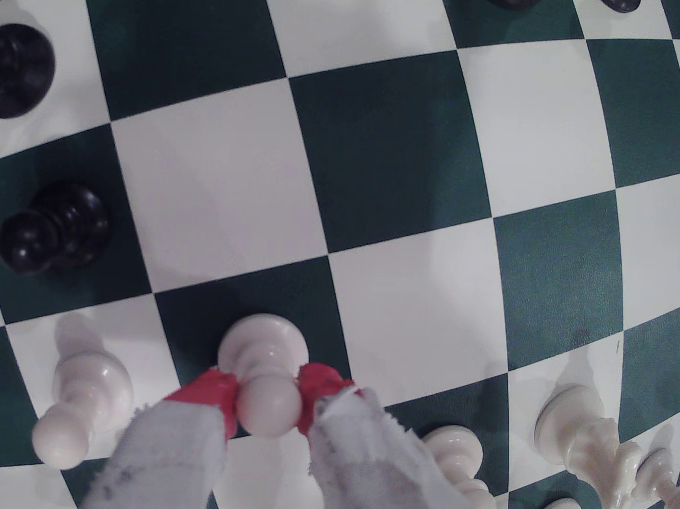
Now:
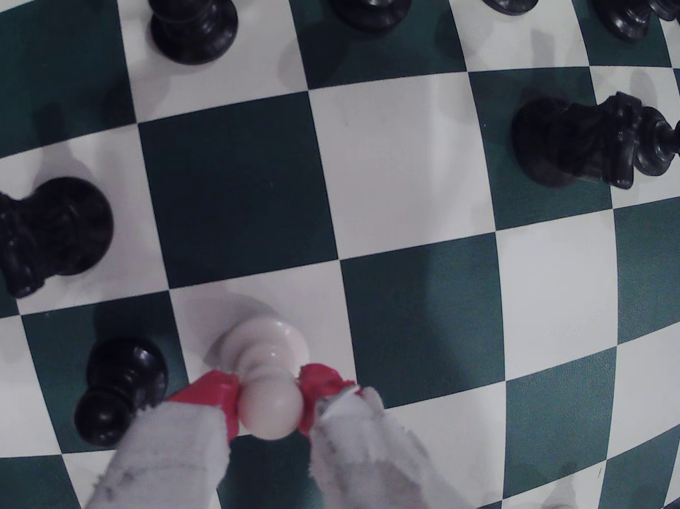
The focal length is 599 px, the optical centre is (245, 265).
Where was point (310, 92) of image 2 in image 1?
out of view
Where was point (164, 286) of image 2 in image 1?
[109, 119]
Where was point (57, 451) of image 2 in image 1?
[3, 323]
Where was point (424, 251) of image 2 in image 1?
[386, 67]
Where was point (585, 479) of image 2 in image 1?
[607, 354]
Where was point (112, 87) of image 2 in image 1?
out of view
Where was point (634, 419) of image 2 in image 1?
[653, 283]
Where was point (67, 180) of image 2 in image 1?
[12, 24]
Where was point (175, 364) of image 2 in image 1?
[122, 205]
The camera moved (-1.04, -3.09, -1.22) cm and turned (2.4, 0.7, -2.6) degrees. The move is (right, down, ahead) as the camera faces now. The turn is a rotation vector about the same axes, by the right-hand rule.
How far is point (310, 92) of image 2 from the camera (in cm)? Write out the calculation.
Match in image 1: out of view, so can't triangulate
Estimated depth ≈ 12.1 cm
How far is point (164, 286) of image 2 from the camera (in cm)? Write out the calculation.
Match in image 1: (109, 119)
Lens distortion: too large to triangulate
Estimated depth ≈ 12.9 cm
